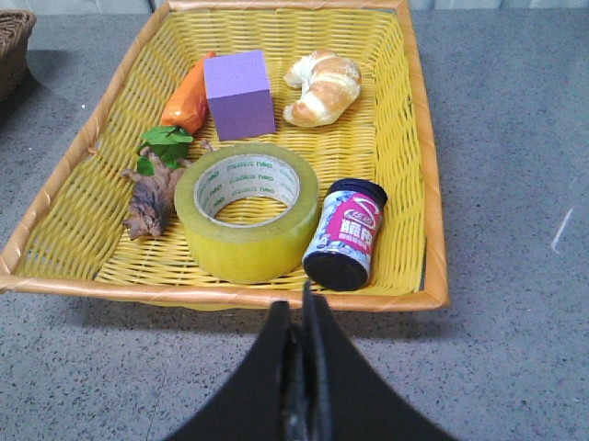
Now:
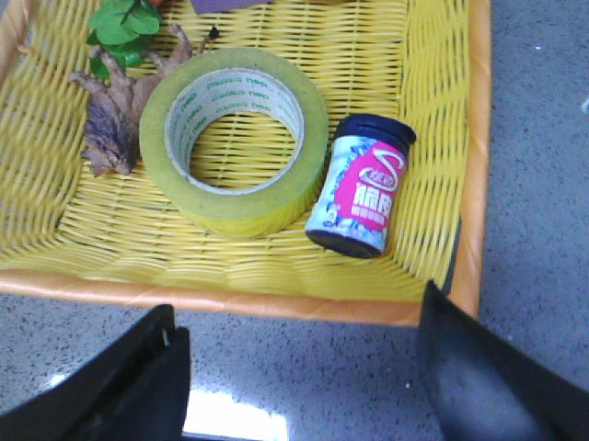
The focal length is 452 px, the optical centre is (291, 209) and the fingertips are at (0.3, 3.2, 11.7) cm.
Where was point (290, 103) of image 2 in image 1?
[289, 174]
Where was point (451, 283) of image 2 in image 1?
[424, 283]
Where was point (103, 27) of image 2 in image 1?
[153, 137]
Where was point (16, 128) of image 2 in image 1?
[77, 198]
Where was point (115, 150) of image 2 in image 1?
[152, 214]
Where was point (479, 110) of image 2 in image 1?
[429, 166]
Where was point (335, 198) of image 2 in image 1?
[326, 231]
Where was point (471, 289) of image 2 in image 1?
[440, 282]
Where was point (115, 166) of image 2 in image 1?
[150, 228]
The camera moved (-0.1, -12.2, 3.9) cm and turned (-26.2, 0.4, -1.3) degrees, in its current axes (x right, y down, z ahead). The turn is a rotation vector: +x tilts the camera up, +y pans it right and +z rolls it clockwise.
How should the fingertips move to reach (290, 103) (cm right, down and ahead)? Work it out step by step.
In image 1: (289, 174)
Lens distortion: small
Corrected for the turn = (289, 174) rotated by (26.2, -0.4, 1.3) degrees = (289, -59)
Parallax in y = -59 - 103 = -162 px
Pixels from centre = -59 - 209 = -268 px
Depth = (focal length * move down - pixels from centre * move ahead) / parallax = (452 * (-12.2) - (-268) * 3.9) / (-162) = (-5514.4 - (-1045.2)) / (-162) = -4469.2 / (-162) = 27.6 cm
Right of the camera = (x - centre x) * depth / focal length = (290 - 291) * 27.6 / 452 = -0.1 cm
Down from the camera = (y - centre y) * depth / focal length = (103 - 209) * 27.6 / 452 = -6.5 cm
From the fingertips = (right, down, depth) - fingertips = (-0.1, -6.5, 27.6) - (0.3, 3.2, 11.7) = (-0.4, -9.7, 15.9) cm
Between the fingers? no
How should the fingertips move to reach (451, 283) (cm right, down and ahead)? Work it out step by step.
In image 1: (424, 283)
Lens distortion: small
Corrected for the turn = (424, 283) rotated by (26.2, -0.4, 1.3) degrees = (425, 75)
Parallax in y = 75 - 283 = -208 px
Pixels from centre = 75 - 209 = -134 px
Depth = (focal length * move down - pixels from centre * move ahead) / parallax = (452 * (-12.2) - (-134) * 3.9) / (-208) = (-5514.4 - (-522.6)) / (-208) = -4991.8 / (-208) = 24.0 cm
Right of the camera = (x - centre x) * depth / focal length = (451 - 291) * 24.0 / 452 = 8.5 cm
Down from the camera = (y - centre y) * depth / focal length = (283 - 209) * 24.0 / 452 = 3.9 cm
From the fingertips = (right, down, depth) - fingertips = (8.5, 3.9, 24.0) - (0.3, 3.2, 11.7) = (8.2, 0.7, 12.3) cm
Between the fingers? no
